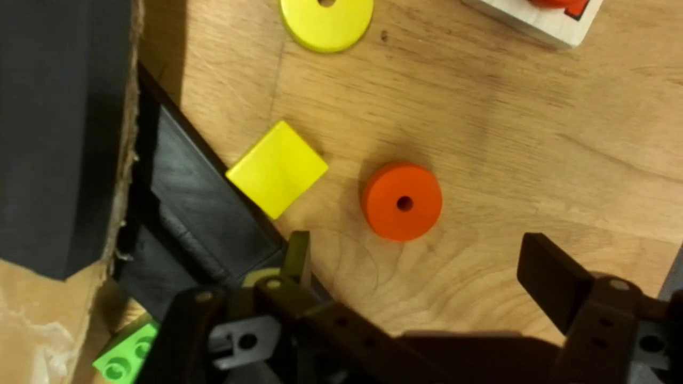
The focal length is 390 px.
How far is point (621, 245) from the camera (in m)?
0.21
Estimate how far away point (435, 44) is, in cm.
16.8
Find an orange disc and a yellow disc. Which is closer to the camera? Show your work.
Orange disc: pixel (402, 200), depth: about 18.1 cm
Yellow disc: pixel (326, 28), depth: about 15.2 cm
Depths: 15.2 < 18.1
Answer: yellow disc
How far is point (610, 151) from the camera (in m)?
0.19
